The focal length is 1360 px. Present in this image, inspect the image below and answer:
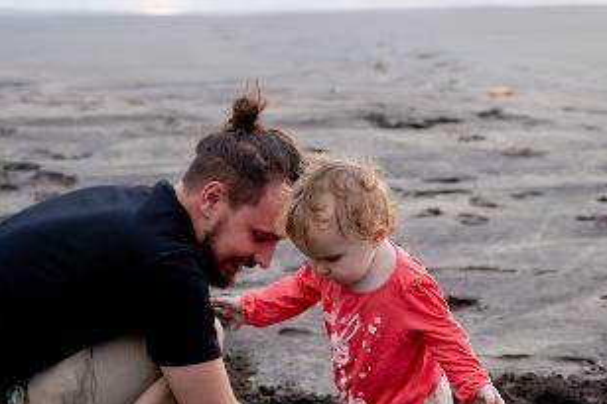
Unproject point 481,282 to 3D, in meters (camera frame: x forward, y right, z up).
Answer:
(5.09, 0.67, -0.30)

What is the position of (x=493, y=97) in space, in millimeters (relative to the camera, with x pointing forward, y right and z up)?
(9183, 1290, 709)

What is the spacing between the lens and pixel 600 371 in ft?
13.6

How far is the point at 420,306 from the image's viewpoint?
2.73 metres

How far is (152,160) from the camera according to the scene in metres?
7.21

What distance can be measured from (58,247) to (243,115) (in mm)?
489

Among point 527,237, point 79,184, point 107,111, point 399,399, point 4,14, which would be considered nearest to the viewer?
point 399,399

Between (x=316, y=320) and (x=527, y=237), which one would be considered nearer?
(x=316, y=320)

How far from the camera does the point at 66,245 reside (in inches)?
116

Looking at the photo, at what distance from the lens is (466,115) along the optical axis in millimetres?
8501

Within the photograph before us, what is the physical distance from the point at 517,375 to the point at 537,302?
2.57 feet

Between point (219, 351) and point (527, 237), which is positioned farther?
point (527, 237)

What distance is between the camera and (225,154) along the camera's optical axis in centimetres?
296

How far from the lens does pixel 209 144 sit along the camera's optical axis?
299 centimetres

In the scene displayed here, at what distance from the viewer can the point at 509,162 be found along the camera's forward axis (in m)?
7.07

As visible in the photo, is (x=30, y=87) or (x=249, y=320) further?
(x=30, y=87)

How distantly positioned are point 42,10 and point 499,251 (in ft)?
35.6

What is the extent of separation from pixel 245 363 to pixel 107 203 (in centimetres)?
146

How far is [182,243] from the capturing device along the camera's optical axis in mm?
2934

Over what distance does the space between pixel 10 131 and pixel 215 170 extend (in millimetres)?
5482

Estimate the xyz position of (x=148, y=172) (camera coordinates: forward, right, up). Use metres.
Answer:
(6.92, -0.78, 0.15)

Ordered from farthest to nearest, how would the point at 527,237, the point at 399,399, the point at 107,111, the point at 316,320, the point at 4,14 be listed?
the point at 4,14
the point at 107,111
the point at 527,237
the point at 316,320
the point at 399,399

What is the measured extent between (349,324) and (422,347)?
0.52 feet
